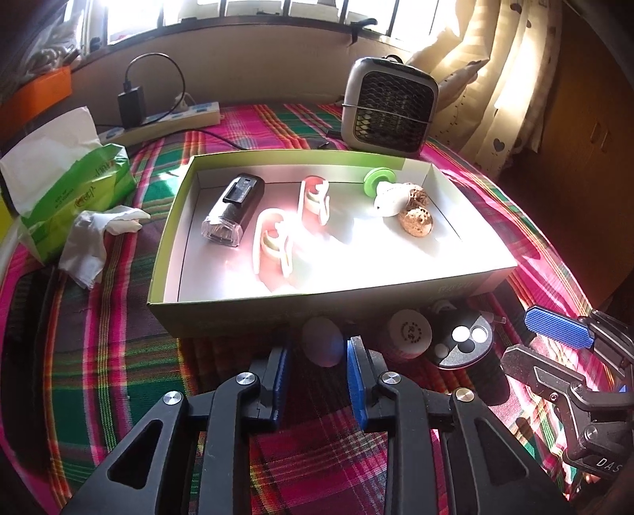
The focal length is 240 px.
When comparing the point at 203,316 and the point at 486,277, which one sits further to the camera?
the point at 486,277

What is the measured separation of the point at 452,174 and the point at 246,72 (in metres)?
0.467

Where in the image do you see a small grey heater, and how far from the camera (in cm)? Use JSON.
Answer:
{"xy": [390, 105], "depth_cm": 23.8}

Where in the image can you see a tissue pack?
[75, 190]

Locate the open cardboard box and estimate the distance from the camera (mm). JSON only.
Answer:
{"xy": [167, 238], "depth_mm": 117}

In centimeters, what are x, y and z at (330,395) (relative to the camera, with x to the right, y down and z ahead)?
(0.7, 6.4, 11.2)

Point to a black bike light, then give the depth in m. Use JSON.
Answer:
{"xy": [234, 210], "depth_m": 0.154}

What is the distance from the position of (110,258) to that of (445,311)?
0.247 m

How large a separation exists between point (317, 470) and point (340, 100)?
619mm

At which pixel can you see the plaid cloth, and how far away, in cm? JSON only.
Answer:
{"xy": [119, 317], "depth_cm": 11.6}

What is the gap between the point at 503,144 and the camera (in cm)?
59.8

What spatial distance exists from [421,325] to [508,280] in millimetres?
147

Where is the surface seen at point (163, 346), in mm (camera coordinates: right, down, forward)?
(-85, 43, 112)

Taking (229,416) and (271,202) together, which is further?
(271,202)

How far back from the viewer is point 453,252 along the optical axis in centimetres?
19.3

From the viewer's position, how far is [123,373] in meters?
0.097

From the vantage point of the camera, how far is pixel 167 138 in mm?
280

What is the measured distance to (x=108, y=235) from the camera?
153 mm

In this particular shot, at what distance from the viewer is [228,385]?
0.241ft

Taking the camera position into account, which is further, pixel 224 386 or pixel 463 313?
pixel 463 313

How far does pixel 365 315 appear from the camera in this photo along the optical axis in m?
0.134

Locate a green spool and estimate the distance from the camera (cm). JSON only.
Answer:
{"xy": [377, 180], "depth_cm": 20.3}

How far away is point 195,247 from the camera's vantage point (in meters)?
0.155
